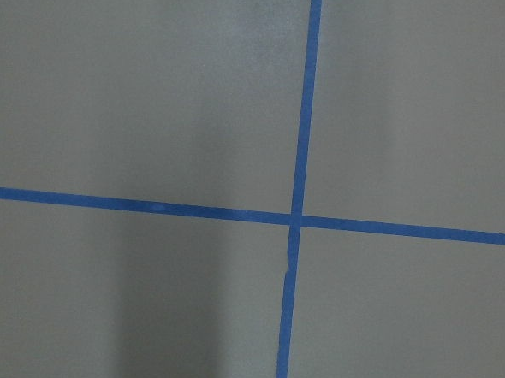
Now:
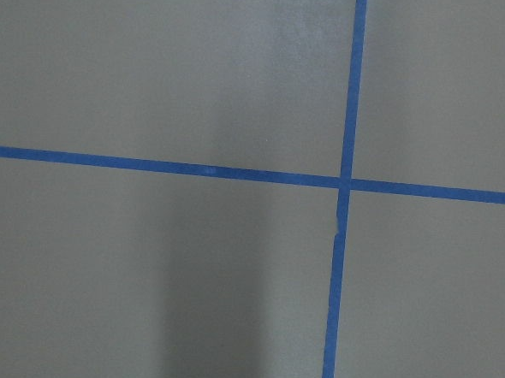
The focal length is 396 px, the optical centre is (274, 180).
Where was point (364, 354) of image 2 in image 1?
out of view
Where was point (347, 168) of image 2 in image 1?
[298, 205]
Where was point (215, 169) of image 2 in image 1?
[163, 206]
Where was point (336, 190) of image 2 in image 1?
[287, 227]
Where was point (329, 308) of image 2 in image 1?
[280, 345]
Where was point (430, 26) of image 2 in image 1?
[379, 64]
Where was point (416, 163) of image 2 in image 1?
[365, 200]
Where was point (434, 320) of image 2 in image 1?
[382, 355]
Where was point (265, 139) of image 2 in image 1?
[216, 175]
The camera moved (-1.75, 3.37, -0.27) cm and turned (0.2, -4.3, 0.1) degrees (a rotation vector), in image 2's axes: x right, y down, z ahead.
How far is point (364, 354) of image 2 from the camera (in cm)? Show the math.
Match in image 1: out of view, so can't triangulate
Depth ≈ 34.6 cm
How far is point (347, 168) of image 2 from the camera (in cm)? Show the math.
Match in image 1: (298, 205)
Lens distortion: small
Corrected for the turn = (298, 205) rotated by (-0.2, 4.3, -0.1) degrees = (328, 207)
Parallax in y = 207 − 168 = 39 px
Pixels from centre = 207 − 180 = 27 px
Depth = (focal length × move down − pixels from centre × move ahead) ÷ parallax = (396 × 3.37 − 27 × (-0.27)) ÷ 39 = (1334.52 − (-7.29)) ÷ 39 = 1341.81 ÷ 39 = 34.4 cm
